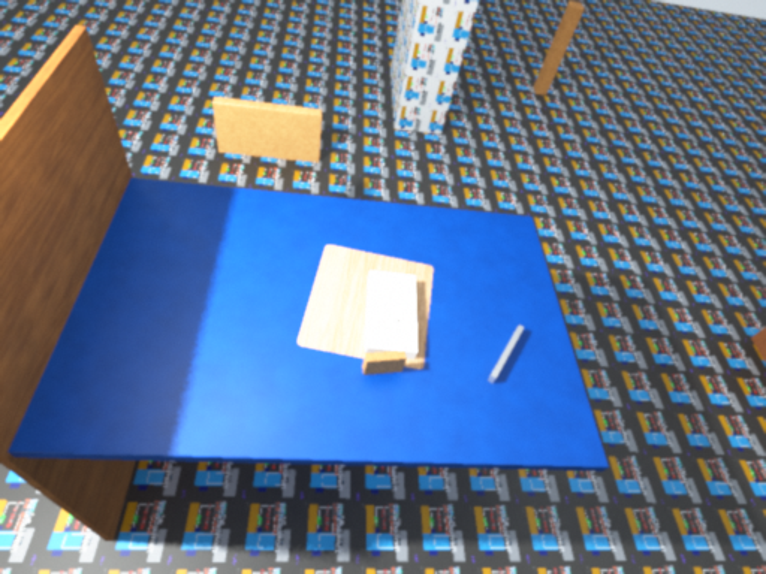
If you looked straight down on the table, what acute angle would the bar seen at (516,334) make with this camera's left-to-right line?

57 degrees

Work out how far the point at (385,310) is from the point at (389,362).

0.15 m

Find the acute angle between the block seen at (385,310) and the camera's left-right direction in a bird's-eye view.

89 degrees

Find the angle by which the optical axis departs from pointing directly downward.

39 degrees

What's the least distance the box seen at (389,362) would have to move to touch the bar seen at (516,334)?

0.19 m

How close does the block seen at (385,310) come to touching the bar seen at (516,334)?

0.17 m

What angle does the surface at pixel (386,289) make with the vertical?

90 degrees

